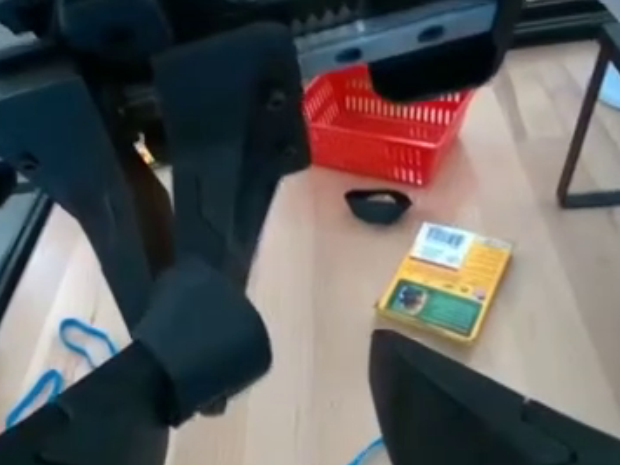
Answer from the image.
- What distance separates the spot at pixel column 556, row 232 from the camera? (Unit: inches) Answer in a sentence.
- The estimated depth of the spot at pixel column 556, row 232 from the camera is 19.0 in.
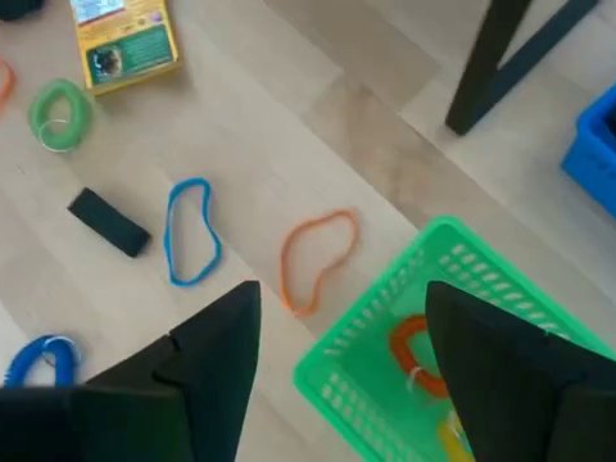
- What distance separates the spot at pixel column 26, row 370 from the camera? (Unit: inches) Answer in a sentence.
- The estimated depth of the spot at pixel column 26, row 370 from the camera is 10.7 in.
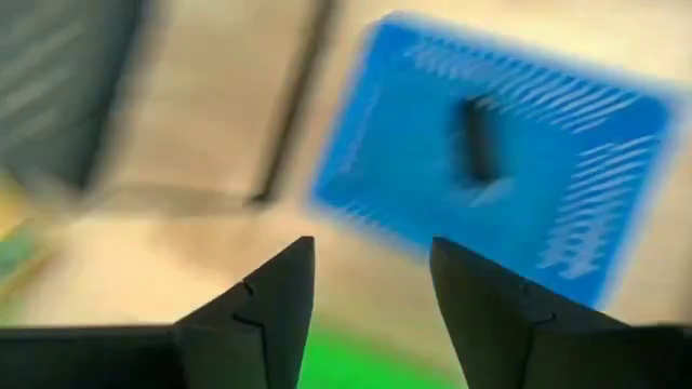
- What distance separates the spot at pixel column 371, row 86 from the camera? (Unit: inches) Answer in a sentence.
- The estimated depth of the spot at pixel column 371, row 86 from the camera is 8.0 in.
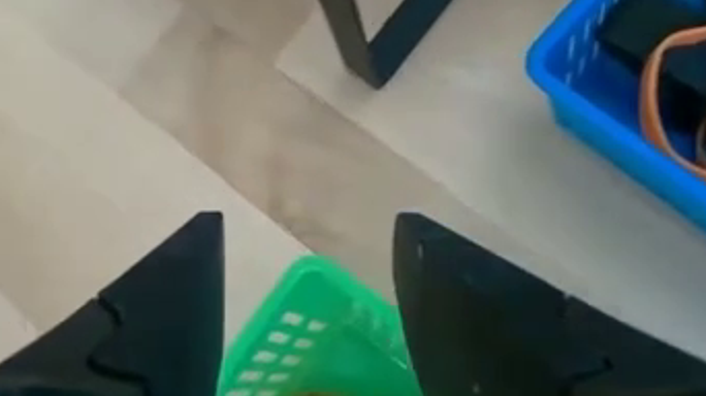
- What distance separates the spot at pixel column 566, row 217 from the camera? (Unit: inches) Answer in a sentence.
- The estimated depth of the spot at pixel column 566, row 217 from the camera is 9.6 in.
